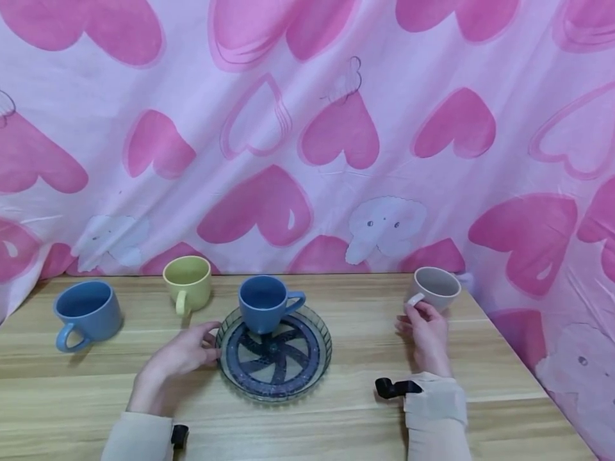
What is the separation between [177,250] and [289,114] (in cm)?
40.6

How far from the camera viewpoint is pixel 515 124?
0.585 metres

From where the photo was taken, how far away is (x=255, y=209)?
630 mm

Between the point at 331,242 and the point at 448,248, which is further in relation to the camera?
the point at 448,248

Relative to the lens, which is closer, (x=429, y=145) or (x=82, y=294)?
(x=82, y=294)

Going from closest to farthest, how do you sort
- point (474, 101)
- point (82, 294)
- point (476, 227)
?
point (82, 294), point (474, 101), point (476, 227)

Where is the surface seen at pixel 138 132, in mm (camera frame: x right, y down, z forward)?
(-292, -188, 492)

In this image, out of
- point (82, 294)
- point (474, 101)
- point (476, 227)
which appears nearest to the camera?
point (82, 294)

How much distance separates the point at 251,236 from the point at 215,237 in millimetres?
80

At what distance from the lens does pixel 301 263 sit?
71.8 centimetres

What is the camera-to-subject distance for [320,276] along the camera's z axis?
0.739 metres

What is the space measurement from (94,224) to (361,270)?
0.600m

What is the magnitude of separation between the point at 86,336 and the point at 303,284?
1.445 feet

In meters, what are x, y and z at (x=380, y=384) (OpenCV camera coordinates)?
(0.119, 0.280, 0.501)

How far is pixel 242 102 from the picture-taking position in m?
0.510

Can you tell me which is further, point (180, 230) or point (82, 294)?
point (180, 230)

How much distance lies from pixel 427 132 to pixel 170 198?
50.7 centimetres

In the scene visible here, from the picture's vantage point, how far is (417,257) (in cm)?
76.5

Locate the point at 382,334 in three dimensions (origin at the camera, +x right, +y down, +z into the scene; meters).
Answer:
(0.160, 0.249, 0.658)

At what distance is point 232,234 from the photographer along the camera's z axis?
65.4cm

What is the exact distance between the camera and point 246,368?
519 mm

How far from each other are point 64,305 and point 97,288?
53 mm

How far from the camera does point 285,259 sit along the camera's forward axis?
2.309 ft
